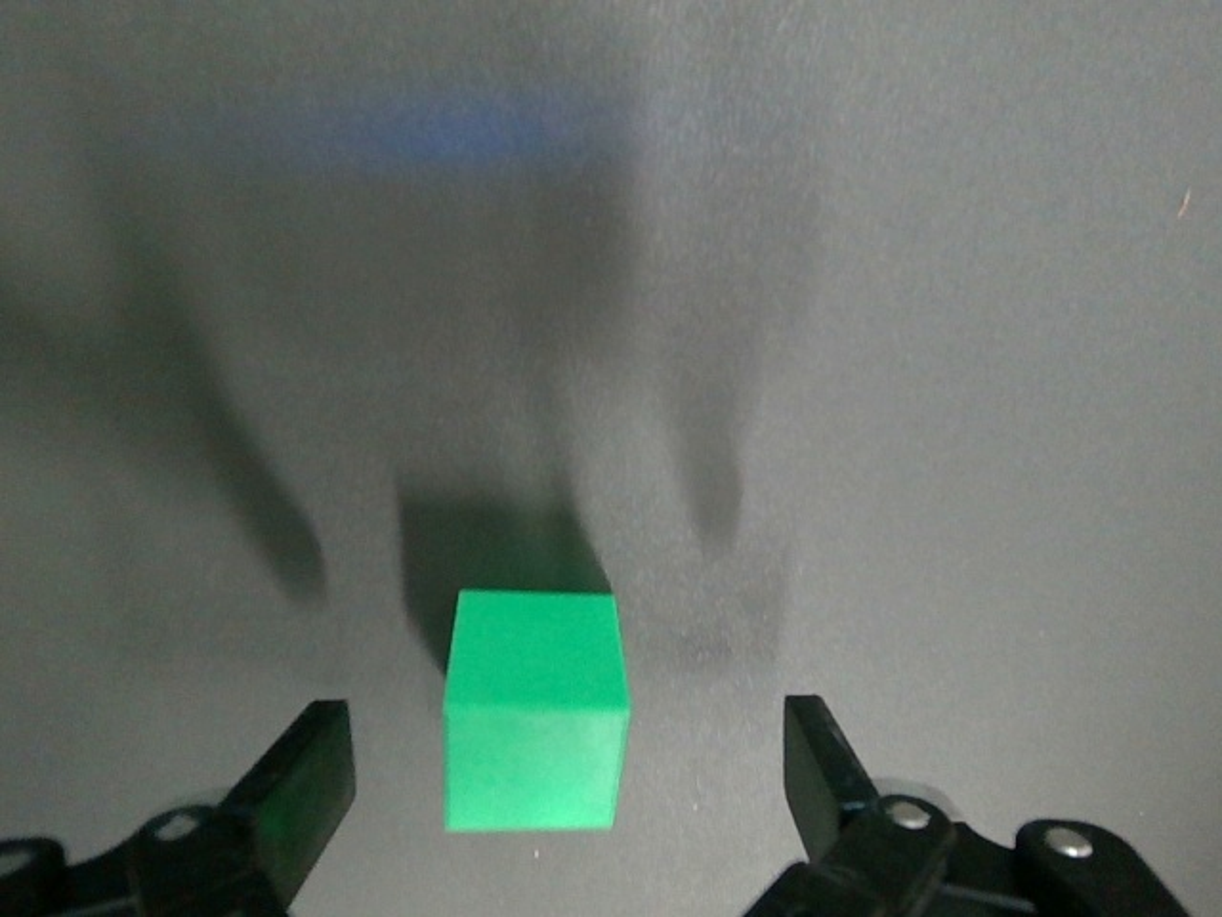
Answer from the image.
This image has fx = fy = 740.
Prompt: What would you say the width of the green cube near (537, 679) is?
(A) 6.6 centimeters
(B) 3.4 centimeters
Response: (B)

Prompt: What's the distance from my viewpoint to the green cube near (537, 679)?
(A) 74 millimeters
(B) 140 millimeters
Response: (B)

